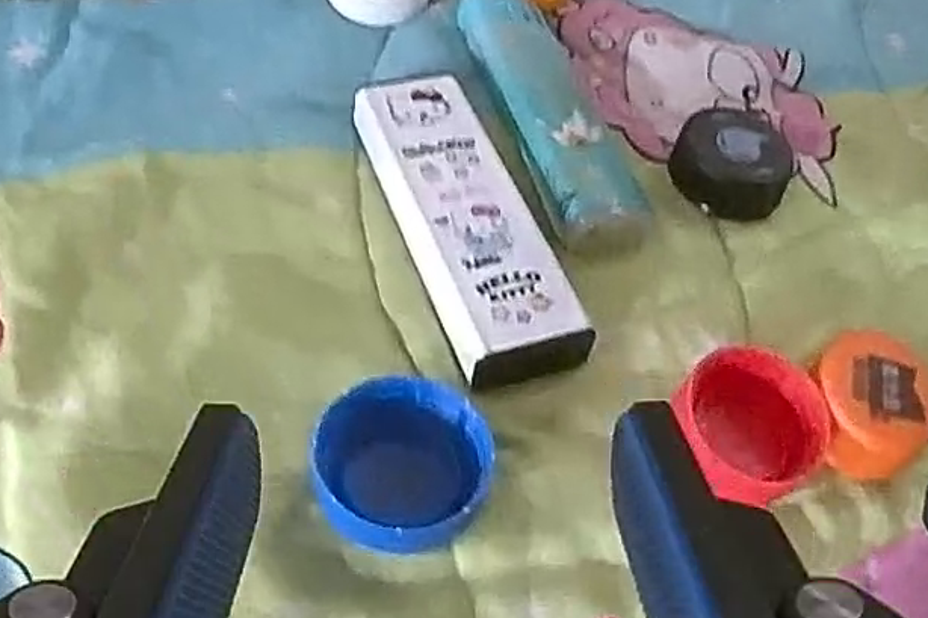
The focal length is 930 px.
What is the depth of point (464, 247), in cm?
18.5
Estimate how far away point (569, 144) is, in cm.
20.7
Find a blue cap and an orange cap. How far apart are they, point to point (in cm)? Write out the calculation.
Blue cap: at (396, 449), depth ≈ 15.9 cm
Orange cap: at (875, 387), depth ≈ 16.8 cm
Gap in the image plane ≈ 9.5 cm
Depth gap = 16.8 - 15.9 = 0.9 cm
Straight-line distance = √(gap in the image plane² + depth gap²) = √(9.5² + 0.9²) = 9.5 cm
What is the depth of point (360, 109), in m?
0.21
